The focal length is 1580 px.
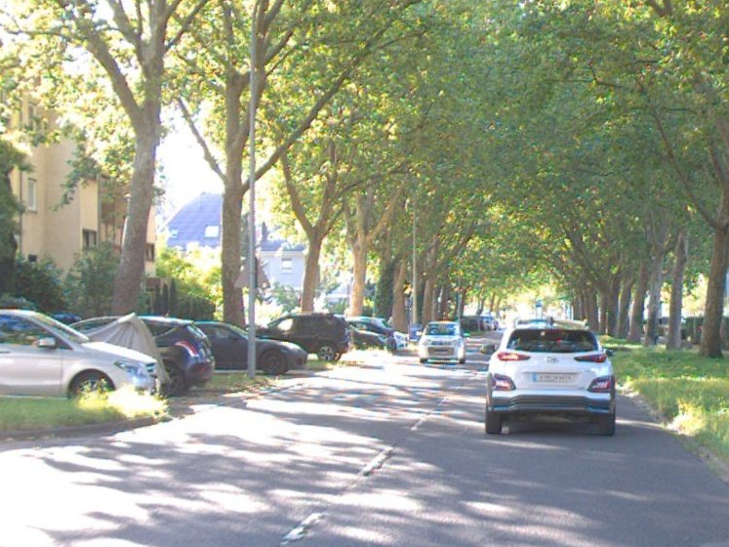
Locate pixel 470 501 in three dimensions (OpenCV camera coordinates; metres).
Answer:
(0.94, 1.92, 13.87)

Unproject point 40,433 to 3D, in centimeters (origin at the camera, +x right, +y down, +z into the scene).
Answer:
(-405, 192, 2042)

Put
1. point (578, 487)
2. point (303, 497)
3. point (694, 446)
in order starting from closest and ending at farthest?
point (303, 497) < point (578, 487) < point (694, 446)

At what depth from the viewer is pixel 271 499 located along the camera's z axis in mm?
14065

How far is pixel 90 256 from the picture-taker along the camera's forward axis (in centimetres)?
6472

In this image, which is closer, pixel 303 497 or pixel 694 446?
pixel 303 497

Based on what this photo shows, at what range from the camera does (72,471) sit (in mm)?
16293

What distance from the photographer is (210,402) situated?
29.4 m

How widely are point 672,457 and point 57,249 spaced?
4777 centimetres

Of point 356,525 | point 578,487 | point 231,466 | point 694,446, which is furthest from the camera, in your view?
point 694,446

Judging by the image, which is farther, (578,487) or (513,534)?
(578,487)

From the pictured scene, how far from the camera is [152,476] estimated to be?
629 inches

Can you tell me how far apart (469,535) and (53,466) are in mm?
6477

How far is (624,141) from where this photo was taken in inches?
2539

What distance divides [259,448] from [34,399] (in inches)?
235

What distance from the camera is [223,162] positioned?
184 feet

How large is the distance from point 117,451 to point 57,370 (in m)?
7.15

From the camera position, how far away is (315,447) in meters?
19.3

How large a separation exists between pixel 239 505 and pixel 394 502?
135 cm

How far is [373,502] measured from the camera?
1370 cm

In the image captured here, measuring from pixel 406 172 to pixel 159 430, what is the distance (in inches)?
1755

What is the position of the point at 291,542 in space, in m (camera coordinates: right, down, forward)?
(-0.51, 1.82, 11.29)
